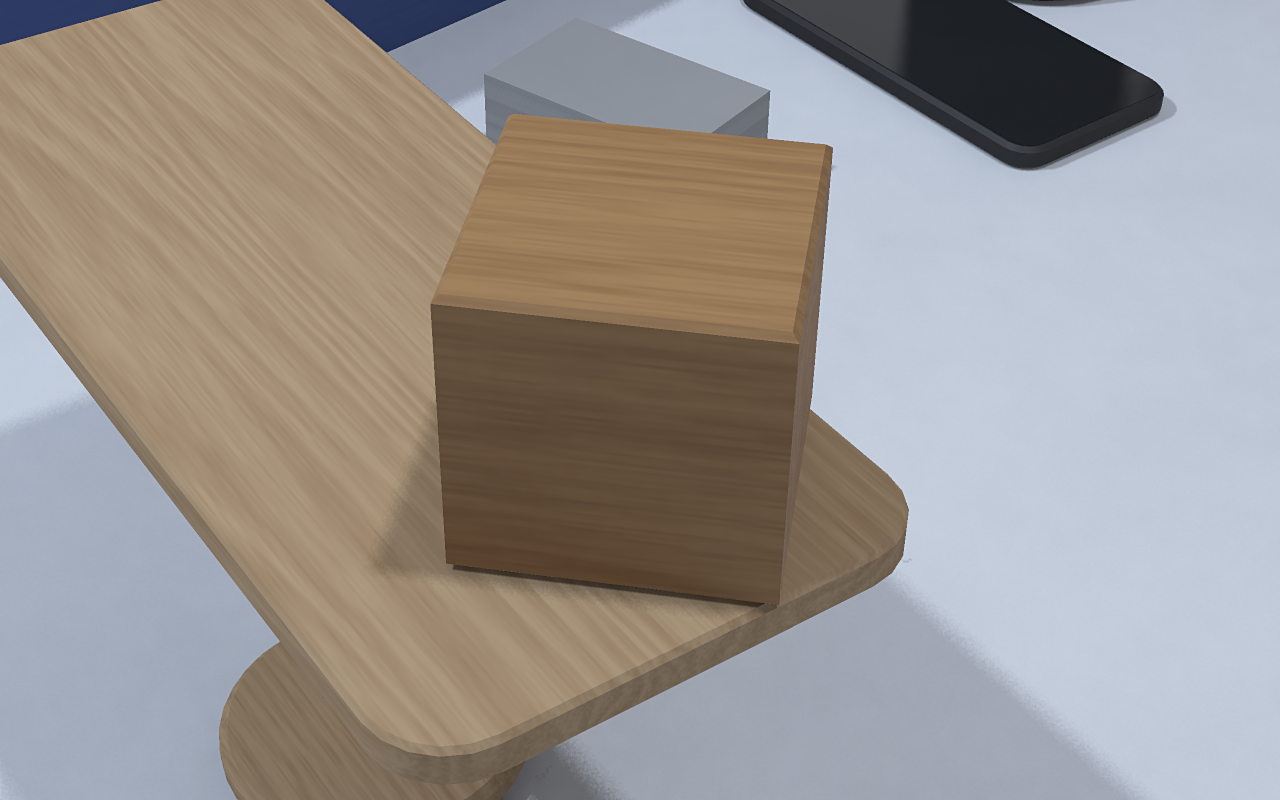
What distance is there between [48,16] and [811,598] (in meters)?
0.370

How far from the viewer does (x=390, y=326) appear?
1.202 feet

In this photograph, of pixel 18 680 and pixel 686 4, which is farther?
pixel 686 4

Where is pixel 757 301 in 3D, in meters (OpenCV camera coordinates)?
(0.016, -0.014, 0.286)

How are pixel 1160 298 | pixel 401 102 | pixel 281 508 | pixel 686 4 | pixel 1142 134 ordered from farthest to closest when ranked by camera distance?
pixel 686 4, pixel 1142 134, pixel 1160 298, pixel 401 102, pixel 281 508

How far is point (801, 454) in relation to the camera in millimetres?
333

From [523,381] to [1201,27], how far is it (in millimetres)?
499

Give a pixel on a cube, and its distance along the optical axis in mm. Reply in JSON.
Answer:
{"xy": [631, 356], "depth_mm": 286}

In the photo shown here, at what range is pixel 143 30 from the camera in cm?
45.0

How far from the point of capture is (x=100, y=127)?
418 millimetres

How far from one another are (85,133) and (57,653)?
131 millimetres

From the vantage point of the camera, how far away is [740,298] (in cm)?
28.6

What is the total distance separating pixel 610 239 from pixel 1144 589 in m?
0.249

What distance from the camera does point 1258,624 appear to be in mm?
491

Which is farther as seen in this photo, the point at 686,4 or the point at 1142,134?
the point at 686,4

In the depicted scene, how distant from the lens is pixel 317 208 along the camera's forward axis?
0.396m

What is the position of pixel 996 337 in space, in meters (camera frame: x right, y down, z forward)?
(0.100, -0.018, 0.579)

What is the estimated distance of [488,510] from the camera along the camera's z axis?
309 mm
